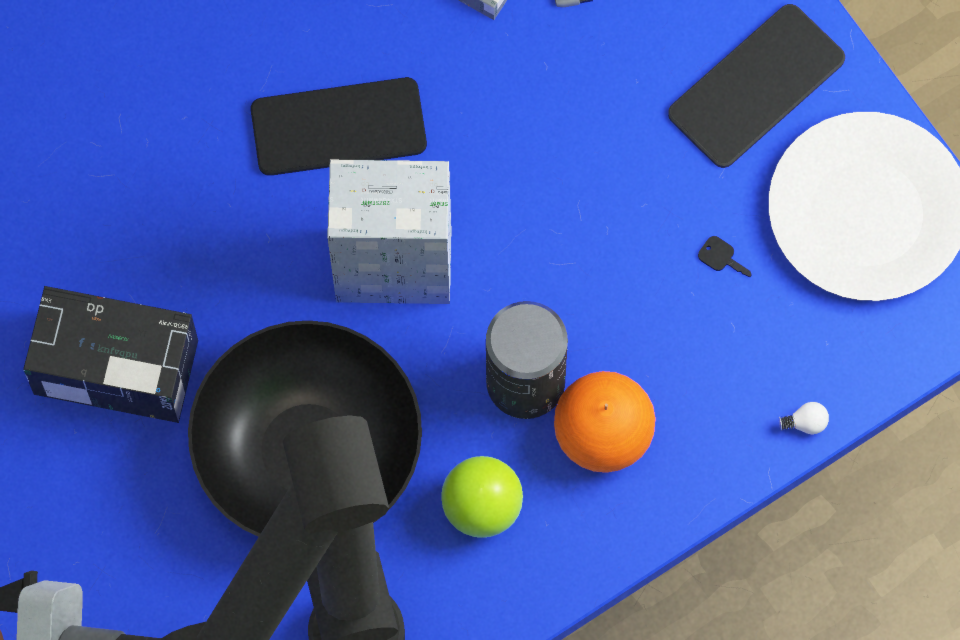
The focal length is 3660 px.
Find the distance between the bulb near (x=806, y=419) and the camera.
about 3.02 m

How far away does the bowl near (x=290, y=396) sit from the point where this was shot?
about 3.05 m

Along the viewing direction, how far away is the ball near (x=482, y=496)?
about 2.96 m

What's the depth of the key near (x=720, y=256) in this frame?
about 3.09 m

